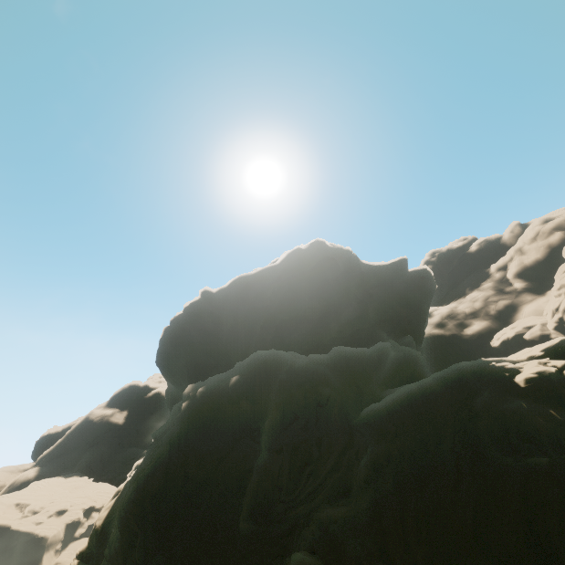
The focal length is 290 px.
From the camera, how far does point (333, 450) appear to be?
1979 centimetres

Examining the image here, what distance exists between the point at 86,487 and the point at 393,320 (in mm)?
85431

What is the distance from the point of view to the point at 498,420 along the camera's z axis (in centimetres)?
1560

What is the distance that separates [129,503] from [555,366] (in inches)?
1097

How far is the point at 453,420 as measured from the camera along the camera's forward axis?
17.8 meters

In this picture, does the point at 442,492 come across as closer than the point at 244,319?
Yes

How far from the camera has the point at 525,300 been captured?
236 feet

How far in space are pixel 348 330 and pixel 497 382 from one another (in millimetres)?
25893

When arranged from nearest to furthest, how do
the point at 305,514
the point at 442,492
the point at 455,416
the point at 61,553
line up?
the point at 442,492 → the point at 455,416 → the point at 305,514 → the point at 61,553

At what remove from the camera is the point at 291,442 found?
748 inches

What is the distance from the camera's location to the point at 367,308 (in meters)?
45.5

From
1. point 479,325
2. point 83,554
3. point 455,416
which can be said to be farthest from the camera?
point 479,325

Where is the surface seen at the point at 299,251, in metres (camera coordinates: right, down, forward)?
(2.72, -4.79, 46.66)

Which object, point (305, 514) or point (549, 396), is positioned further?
point (305, 514)

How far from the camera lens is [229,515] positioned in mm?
19142

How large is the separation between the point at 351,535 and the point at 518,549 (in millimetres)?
7864

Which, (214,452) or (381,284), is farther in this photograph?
(381,284)

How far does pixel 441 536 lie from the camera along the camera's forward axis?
14.6m

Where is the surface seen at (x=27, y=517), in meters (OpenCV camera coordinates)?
(-52.05, 48.29, 59.55)

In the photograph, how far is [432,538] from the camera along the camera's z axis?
14.6 m

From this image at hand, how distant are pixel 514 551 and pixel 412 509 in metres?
4.38

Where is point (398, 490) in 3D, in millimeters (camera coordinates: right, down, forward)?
(6451, 11670, 16269)

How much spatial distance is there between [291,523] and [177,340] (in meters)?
34.6
